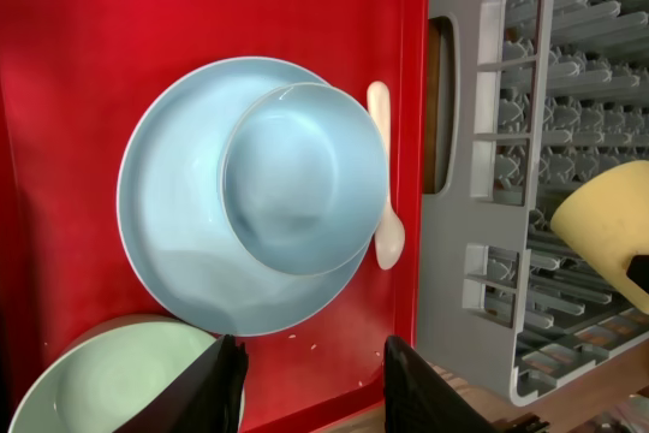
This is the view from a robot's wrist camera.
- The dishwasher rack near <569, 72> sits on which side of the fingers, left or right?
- To bring the tool in line with the dishwasher rack near <569, 72>, nudge it right.
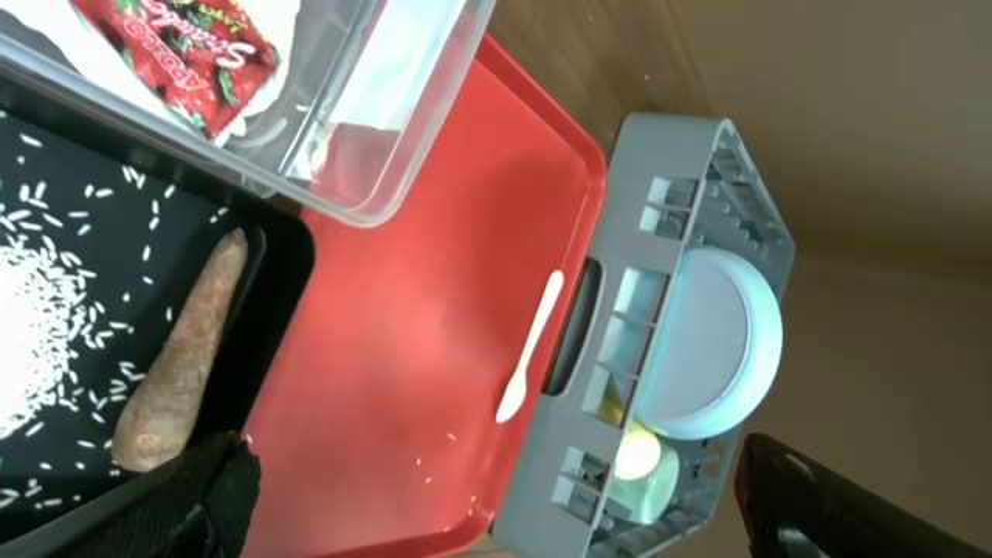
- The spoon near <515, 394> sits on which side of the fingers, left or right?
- To bring the tool in line with the spoon near <515, 394>, nudge it right.
